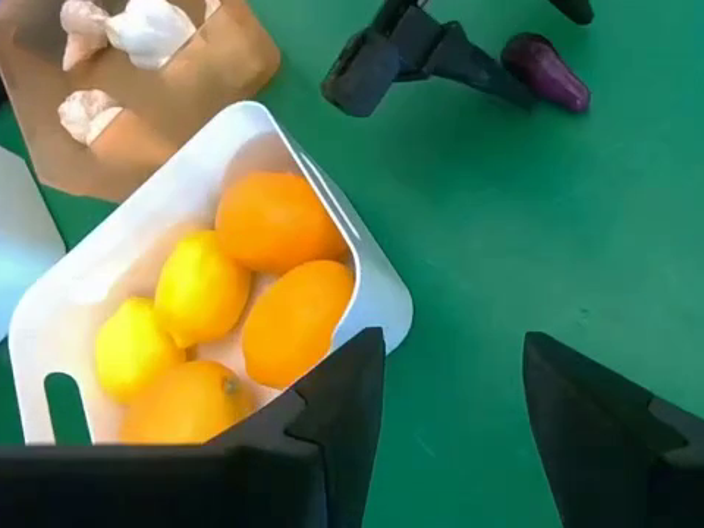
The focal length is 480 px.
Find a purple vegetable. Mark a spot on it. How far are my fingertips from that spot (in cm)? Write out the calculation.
Where the fingertips would meet: pixel (460, 347), depth ≈ 10.9 cm
Purple vegetable: pixel (531, 59), depth ≈ 25.3 cm
Forward = object depth − fingertip depth = 25.3 − 10.9 = 14.4 cm
Right of the fingertips ≈ 5.2 cm
Down from the fingertips ≈ -12.9 cm
Straight-line distance = √(forward² + right² + down²) = √(14.4² + 5.2² + (-12.9)²) = 20.0 cm
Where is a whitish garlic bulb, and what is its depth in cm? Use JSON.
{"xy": [150, 30], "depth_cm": 35.3}
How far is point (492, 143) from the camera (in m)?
0.272
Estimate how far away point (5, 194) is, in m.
0.377
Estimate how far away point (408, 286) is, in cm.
26.7
